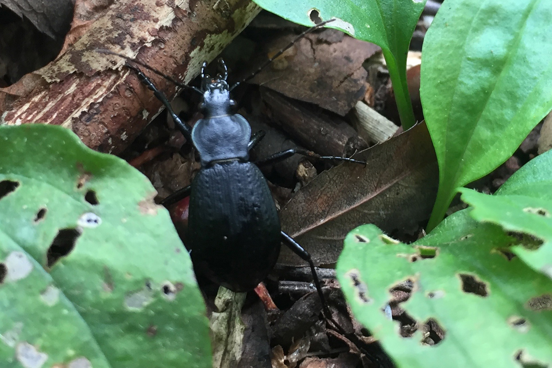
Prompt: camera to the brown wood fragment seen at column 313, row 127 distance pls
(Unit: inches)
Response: roughly 2.5 in

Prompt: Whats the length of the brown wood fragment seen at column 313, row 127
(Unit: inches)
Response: roughly 0.5 in

